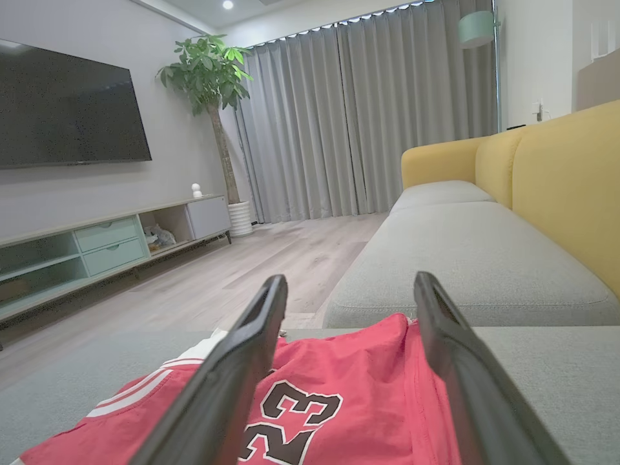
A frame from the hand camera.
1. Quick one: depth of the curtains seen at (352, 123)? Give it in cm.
364.8 cm
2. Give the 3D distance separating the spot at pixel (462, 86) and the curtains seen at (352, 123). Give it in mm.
1190 mm
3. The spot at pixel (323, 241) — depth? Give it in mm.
2693 mm
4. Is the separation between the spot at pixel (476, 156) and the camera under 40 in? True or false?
False
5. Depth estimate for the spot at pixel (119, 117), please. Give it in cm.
264.4 cm
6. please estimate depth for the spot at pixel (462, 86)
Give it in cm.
317.3 cm
